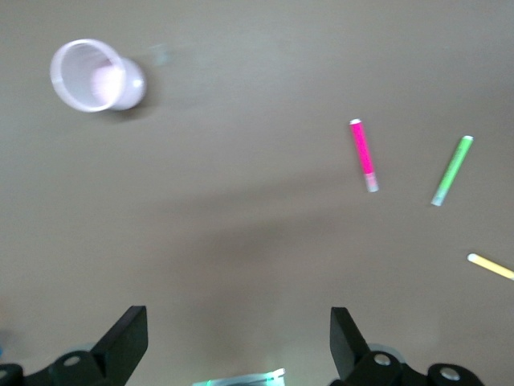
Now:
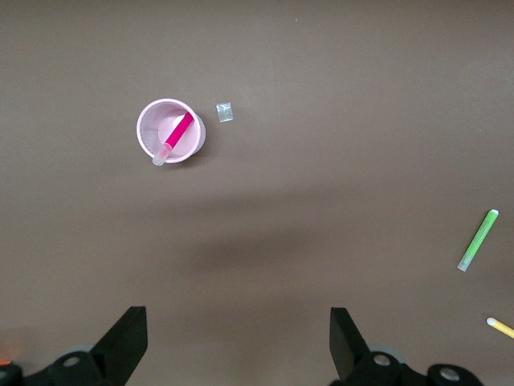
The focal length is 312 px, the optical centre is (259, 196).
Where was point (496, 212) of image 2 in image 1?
[470, 138]
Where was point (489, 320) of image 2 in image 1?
[470, 256]
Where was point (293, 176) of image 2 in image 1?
[242, 118]
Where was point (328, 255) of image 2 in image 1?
[289, 200]
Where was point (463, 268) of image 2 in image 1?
[438, 203]
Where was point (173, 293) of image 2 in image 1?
[135, 252]
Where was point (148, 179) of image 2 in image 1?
[90, 136]
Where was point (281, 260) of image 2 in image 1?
[241, 209]
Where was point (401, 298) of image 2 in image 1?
[374, 240]
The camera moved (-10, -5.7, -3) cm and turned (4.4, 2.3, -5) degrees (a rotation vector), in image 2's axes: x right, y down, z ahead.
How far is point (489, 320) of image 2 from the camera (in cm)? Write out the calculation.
Same point in image 1: (470, 256)
Lens distortion: small
With the camera's turn undone = (470, 256) rotated by (-4.4, -2.3, 5) degrees = (449, 297)
Disparity in x = 449 - 489 = -40 px
Pixels from centre = 449 - 259 = 190 px
Depth = (focal length * move right - pixels from centre * move ahead) / disparity = (312 * (-10) - 190 * (-3)) / (-40) = (-3120 - (-570)) / (-40) = -2550 / (-40) = 63.8 cm
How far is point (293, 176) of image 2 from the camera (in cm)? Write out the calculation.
Same point in image 1: (242, 118)
Lens distortion: small
With the camera's turn undone = (242, 118) rotated by (-4.4, -2.3, 5) degrees = (236, 141)
Disparity in x = 236 - 293 = -57 px
Pixels from centre = 236 - 259 = -23 px
Depth = (focal length * move right - pixels from centre * move ahead) / disparity = (312 * (-10) - (-23) * (-3)) / (-57) = (-3120 - 69) / (-57) = -3189 / (-57) = 55.9 cm
